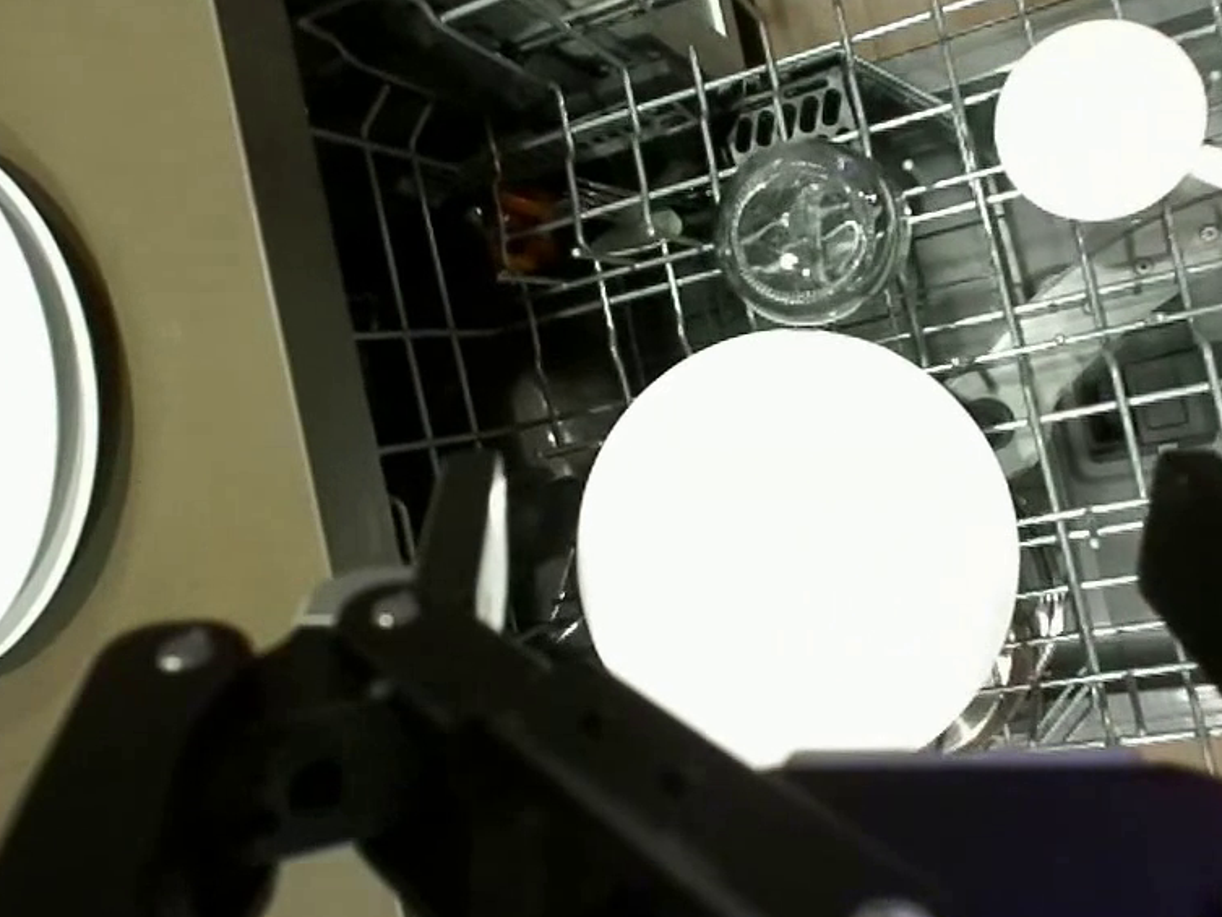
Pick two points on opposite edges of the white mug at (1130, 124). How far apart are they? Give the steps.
Actual size ≈ 7.9 cm
Opposite edges: (1116, 20), (1142, 211)
Size in the image = √((1142 - 1116)² + (211 - 20)²) = 193 px
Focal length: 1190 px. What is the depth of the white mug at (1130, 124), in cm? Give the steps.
Depth = focal length · actual size / size in the image = 1190 · 7.9 / 193 = 48.7 cm
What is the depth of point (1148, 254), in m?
0.603
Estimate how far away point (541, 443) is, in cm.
70.1
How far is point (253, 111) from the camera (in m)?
0.387
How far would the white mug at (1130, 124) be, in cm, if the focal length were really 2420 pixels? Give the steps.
Depth = focal length · actual size / size in the image = 2420 · 7.9 / 193 = 99.1 cm
